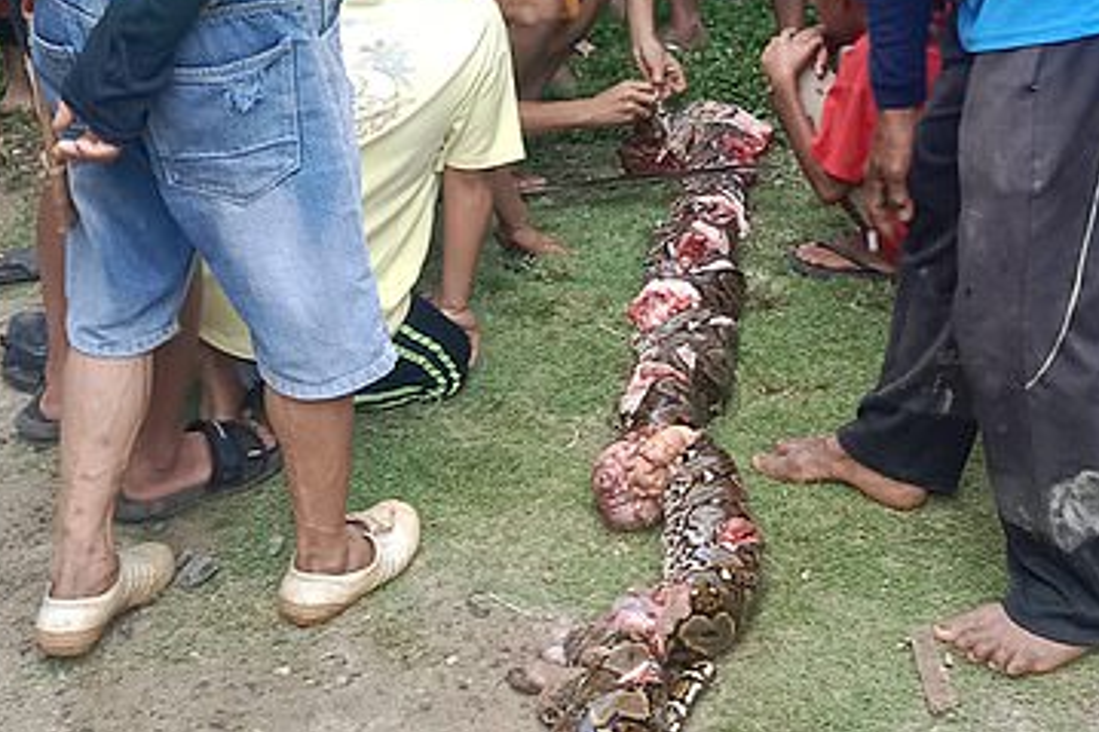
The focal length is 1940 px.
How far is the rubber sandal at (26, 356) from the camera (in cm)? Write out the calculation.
Edges: (23, 309), (23, 395)
Real size ≈ 20.1 cm
Size in pixels = 395 - 309 = 86 px
Distance from the camera = focal length · real size / size in pixels = 1940 · 20.1 / 86 = 453.4 cm
